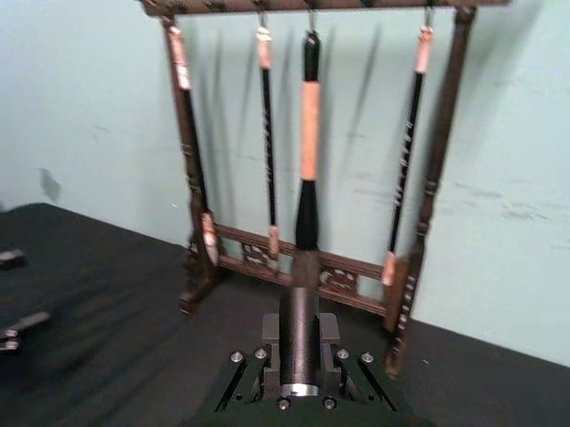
[request] Does the spot at pixel 407,226 lie beyond 90 centimetres of the camera? Return JSON.
[reply] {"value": false}
[request] Which object has the greater depth, the spot at pixel 69,39 or the spot at pixel 62,352? Return JSON.
[reply] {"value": "spot at pixel 69,39"}
[request] Tell me which of the spot at pixel 122,179 and the spot at pixel 199,397 is more distant from the lens. Return JSON.
[reply] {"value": "spot at pixel 122,179"}
[request] What's the depth of the spot at pixel 22,287 in this frame? Use centimetres. Return JSON.
[reply] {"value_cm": 49.5}
[request] For this image, determine the depth of the spot at pixel 87,401. Use centimetres. Return JSON.
[reply] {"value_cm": 34.5}
[request] How far is the spot at pixel 69,39 located from the spot at pixel 87,401? Use centimetres. Return JSON.
[reply] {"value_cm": 45.6}
